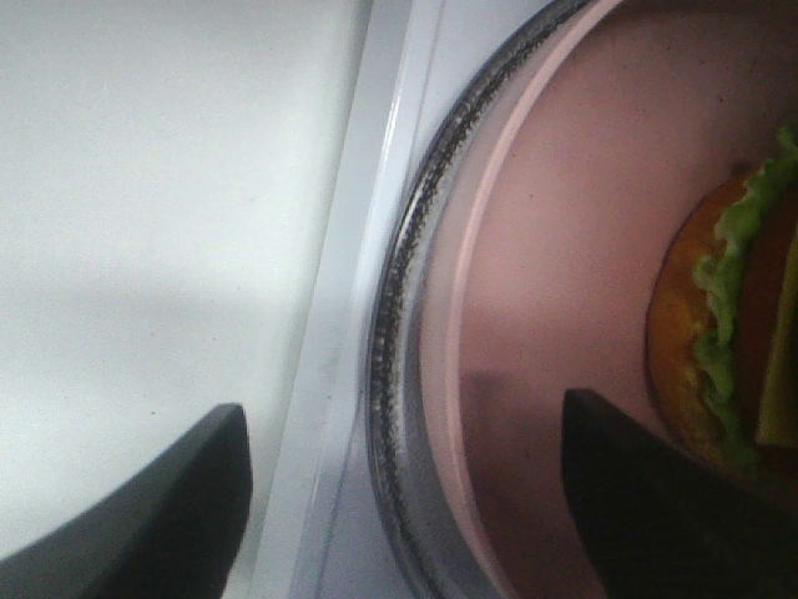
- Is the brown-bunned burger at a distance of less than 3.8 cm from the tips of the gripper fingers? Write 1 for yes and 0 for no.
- 0
